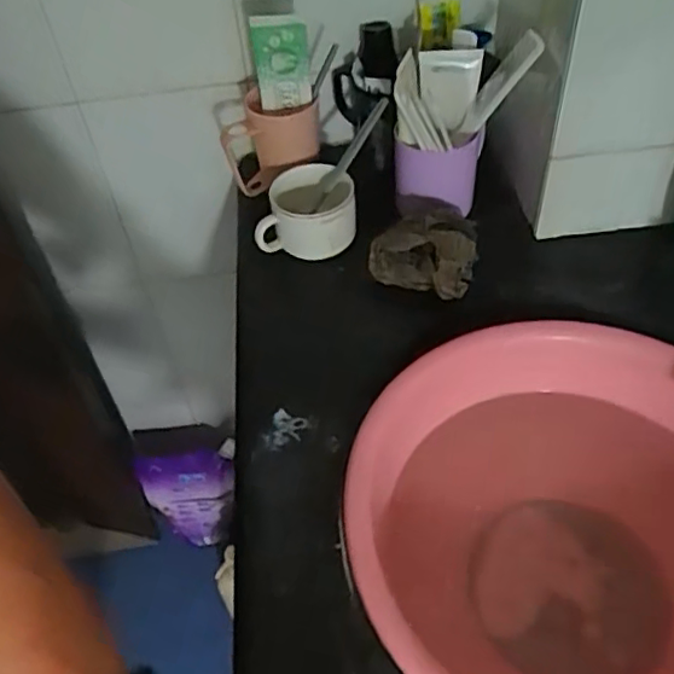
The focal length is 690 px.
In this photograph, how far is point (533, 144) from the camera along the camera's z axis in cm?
82.5

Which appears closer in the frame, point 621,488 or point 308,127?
point 621,488

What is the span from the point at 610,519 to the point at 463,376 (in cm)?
16.8

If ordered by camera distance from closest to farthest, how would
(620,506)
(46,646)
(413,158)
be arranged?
(46,646) < (620,506) < (413,158)

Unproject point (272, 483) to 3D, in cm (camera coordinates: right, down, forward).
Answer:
(-5.2, 11.7, 56.2)

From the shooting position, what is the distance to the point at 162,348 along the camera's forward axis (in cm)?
108.3

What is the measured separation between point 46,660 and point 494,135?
74.8 cm

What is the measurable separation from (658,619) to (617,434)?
0.151 metres

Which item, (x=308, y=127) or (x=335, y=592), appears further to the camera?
(x=308, y=127)

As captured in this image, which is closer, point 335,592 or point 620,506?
point 335,592

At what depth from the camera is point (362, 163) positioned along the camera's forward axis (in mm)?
807

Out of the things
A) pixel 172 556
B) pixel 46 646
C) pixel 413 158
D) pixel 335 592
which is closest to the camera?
pixel 46 646

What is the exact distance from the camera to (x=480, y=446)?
2.161ft

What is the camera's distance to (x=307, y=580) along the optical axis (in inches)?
20.06

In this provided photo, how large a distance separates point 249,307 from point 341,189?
15.4cm

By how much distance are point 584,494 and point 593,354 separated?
0.399 ft

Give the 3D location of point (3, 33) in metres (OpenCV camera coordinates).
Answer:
(-0.380, -0.346, 0.746)

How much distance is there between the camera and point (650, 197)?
27.02 inches

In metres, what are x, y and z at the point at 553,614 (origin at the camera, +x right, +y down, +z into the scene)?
(0.169, 0.217, 0.569)

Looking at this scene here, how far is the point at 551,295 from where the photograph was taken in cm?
66.9

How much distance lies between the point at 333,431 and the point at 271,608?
146 millimetres

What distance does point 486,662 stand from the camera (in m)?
0.569

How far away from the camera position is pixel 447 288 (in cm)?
65.2
